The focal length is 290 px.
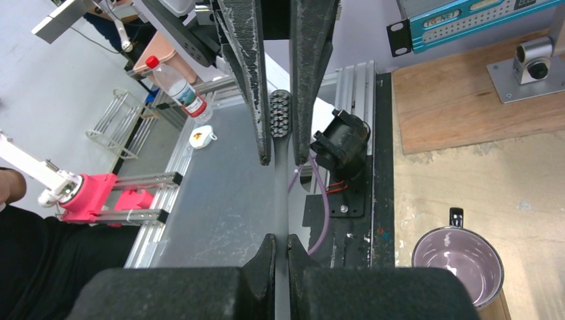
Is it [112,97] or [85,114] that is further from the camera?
[112,97]

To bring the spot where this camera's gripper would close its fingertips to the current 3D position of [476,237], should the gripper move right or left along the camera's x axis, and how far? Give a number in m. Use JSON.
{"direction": "right", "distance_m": 0.217}

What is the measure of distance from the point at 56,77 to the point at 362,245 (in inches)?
101.96

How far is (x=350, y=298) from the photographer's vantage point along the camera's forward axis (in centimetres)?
3.2

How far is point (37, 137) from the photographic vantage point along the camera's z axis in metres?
2.019

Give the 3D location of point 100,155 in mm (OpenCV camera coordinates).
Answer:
(-1545, -65, 2365)

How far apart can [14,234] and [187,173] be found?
0.467 metres

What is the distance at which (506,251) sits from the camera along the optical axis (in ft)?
1.303

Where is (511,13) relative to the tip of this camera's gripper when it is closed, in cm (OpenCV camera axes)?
(20.9, -17.5, 11.8)

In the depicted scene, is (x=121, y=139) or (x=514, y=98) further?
(x=121, y=139)

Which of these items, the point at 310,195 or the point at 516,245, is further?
the point at 310,195

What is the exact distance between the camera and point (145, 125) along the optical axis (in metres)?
2.661

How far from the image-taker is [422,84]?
1.954ft

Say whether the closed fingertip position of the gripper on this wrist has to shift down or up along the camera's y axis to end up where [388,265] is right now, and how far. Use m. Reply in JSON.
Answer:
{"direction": "down", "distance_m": 0.125}

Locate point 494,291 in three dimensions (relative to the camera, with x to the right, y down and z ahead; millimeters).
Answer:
(214, 131, 295)

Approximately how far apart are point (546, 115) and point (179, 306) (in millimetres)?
607

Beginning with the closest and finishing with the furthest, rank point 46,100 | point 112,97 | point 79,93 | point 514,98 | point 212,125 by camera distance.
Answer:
point 514,98
point 212,125
point 46,100
point 79,93
point 112,97

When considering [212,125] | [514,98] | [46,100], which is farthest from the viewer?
[46,100]

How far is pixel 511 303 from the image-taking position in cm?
36.7

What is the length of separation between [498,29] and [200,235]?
751mm

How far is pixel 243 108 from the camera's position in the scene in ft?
2.760

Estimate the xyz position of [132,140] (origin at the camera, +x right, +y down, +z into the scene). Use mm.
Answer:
(-1402, -211, 2606)

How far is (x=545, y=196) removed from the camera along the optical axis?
0.411m

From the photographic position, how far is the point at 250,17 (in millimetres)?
110

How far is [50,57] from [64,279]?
204.5cm

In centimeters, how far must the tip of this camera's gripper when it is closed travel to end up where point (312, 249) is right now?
34.8

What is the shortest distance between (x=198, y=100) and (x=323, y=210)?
51.3 cm
